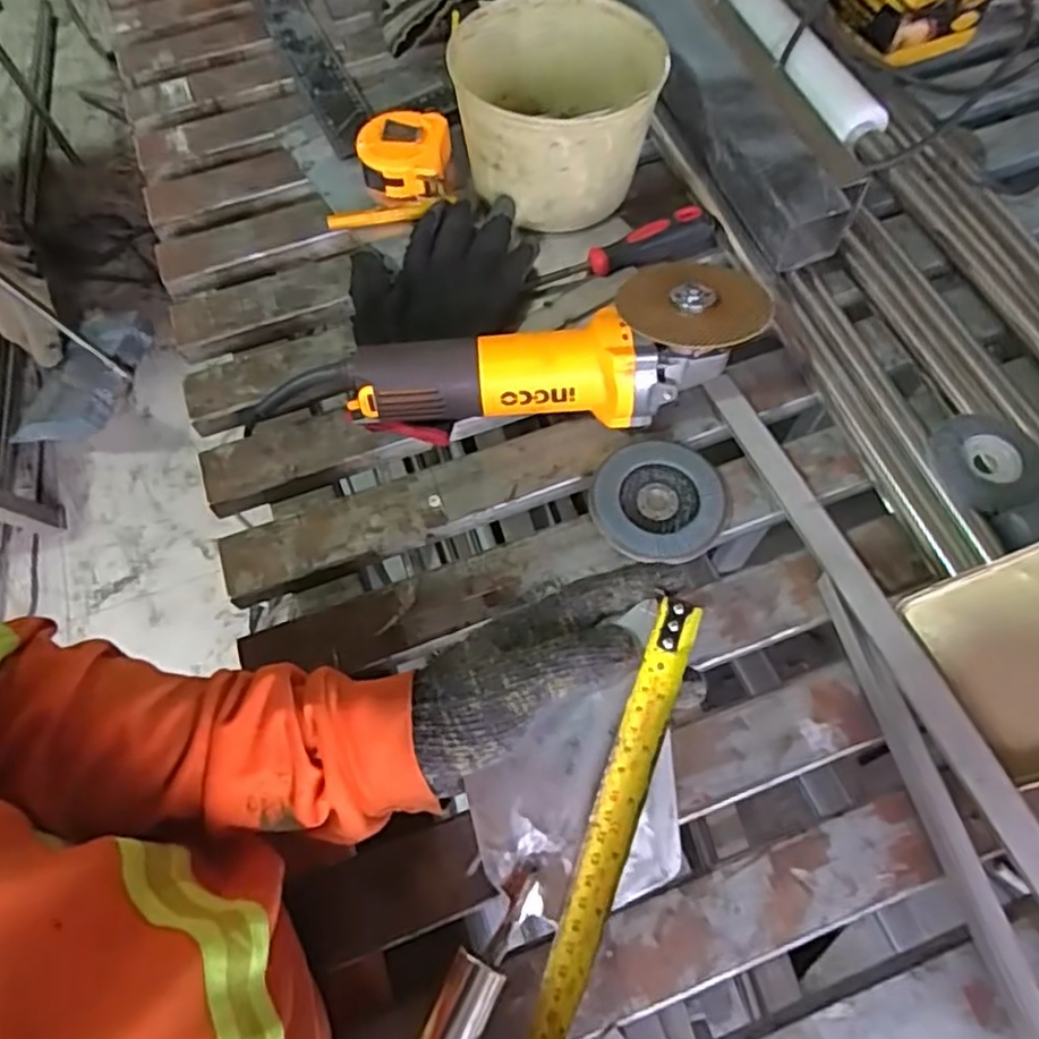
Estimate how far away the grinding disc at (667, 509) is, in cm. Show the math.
Endpoints: (589, 503), (728, 503)
Real span: about 9.8 cm
Apparent span = 728 - 589 = 139 px
Focal length: about 730 px
Depth = focal length * real span / apparent span = 730 * 9.8 / 139 = 51.5 cm
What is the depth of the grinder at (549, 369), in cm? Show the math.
Endpoints: (244, 432), (762, 286)
Real span: about 38.4 cm
Apparent span = sqrt((762 - 244)^2 + (432 - 286)^2) = 538 px
Depth = focal length * real span / apparent span = 730 * 38.4 / 538 = 52.1 cm
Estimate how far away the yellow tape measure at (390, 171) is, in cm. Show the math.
Endpoints: (329, 229), (447, 118)
Real span: about 14.3 cm
Apparent span = sqrt((447 - 329)^2 + (229 - 118)^2) = 162 px
Depth = focal length * real span / apparent span = 730 * 14.3 / 162 = 64.4 cm
